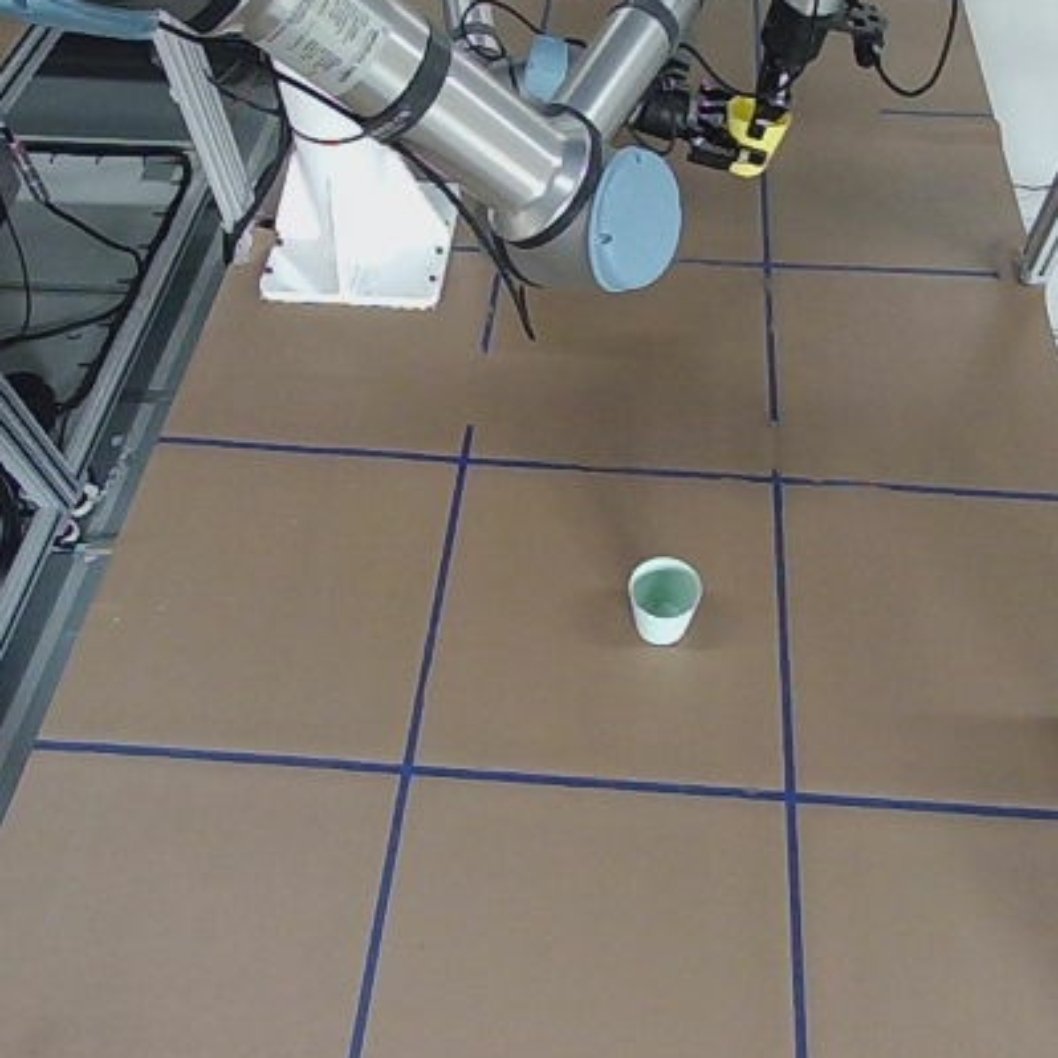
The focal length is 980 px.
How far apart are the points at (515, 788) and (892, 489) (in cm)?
59.4
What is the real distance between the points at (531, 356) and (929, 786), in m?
0.74
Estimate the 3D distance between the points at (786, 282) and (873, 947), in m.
0.91
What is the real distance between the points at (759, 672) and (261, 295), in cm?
88.8
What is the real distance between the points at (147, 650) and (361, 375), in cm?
45.3
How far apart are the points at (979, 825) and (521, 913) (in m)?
0.47
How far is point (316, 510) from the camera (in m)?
1.21
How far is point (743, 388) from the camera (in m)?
1.32
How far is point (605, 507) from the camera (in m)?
1.22
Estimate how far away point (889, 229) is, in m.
1.51
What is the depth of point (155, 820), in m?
0.99
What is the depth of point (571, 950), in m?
0.92
